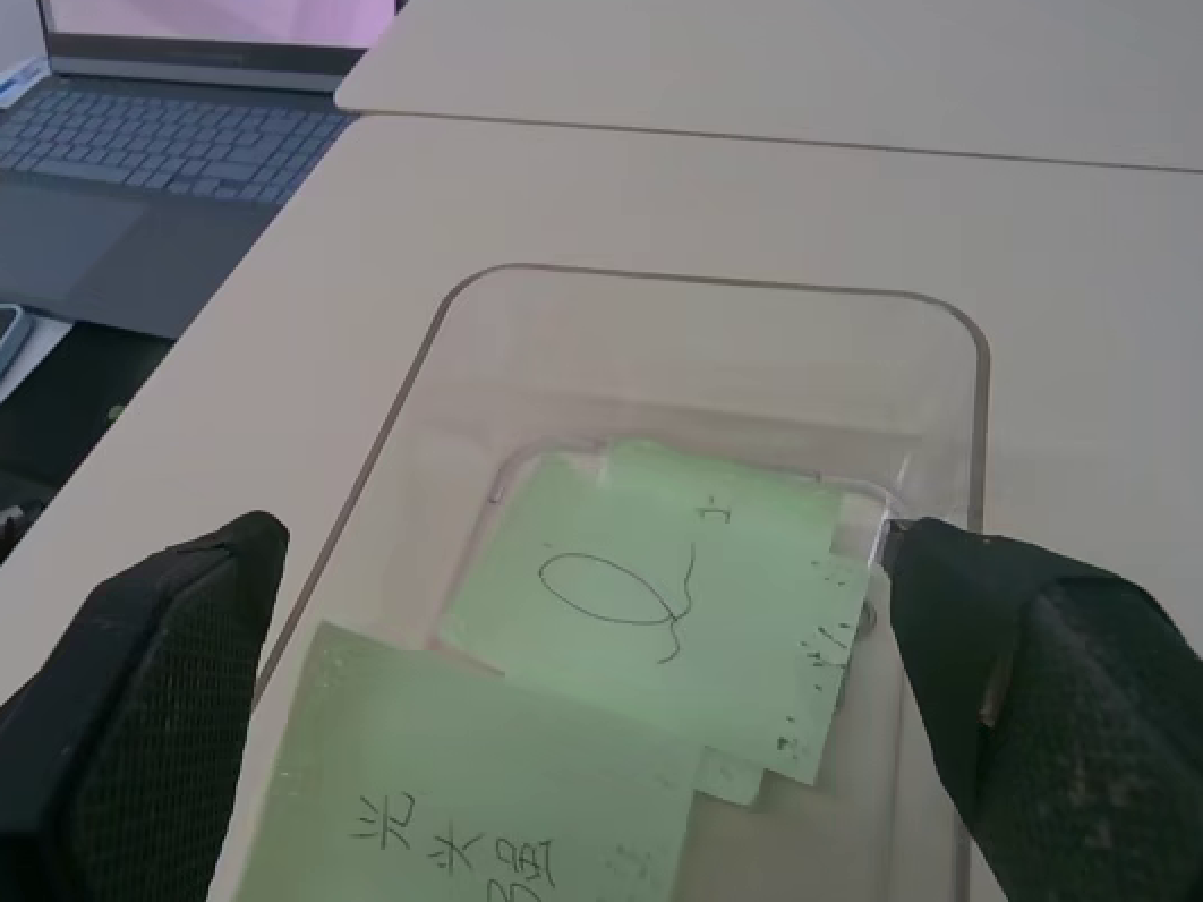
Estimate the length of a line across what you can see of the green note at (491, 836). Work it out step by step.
Actual size ≈ 7.3 cm
Opposite edges: (274, 781), (674, 882)
Size in pixels = √((674 - 274)² + (882 - 781)²) = 413 px
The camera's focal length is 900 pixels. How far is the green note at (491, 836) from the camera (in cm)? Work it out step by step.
Distance = focal length · actual size / size in pixels = 900 · 7.3 / 413 = 15.9 cm
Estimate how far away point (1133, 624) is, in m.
0.068
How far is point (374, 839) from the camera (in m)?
0.158
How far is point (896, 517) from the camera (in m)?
0.188
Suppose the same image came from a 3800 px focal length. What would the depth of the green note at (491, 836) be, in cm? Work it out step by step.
Distance = focal length · actual size / size in pixels = 3800 · 7.3 / 413 = 67.2 cm
